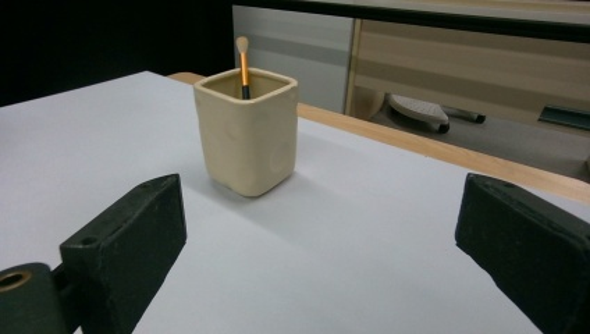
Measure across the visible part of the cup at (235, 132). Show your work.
Real span ≈ 9.2 cm
Opposite edges: (201, 132), (295, 132)
Span in pixels = 295 - 201 = 94 px
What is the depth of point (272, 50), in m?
1.675
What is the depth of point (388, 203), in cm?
30.6
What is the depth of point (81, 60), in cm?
120.7
